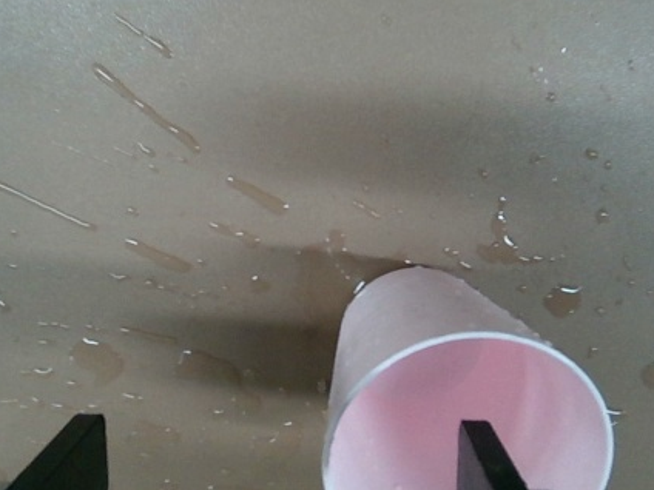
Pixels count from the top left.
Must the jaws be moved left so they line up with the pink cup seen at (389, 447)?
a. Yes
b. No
b
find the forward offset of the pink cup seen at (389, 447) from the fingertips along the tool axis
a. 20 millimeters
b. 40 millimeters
b
